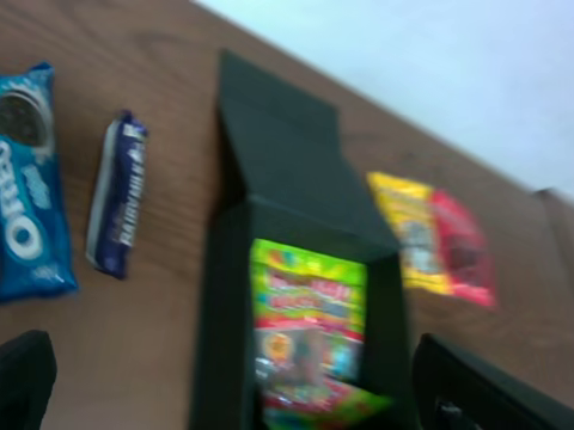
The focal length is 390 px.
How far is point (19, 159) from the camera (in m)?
0.27
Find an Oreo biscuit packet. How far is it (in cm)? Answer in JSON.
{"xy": [31, 233], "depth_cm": 26.2}
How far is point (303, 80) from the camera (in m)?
0.55
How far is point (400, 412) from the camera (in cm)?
36.3
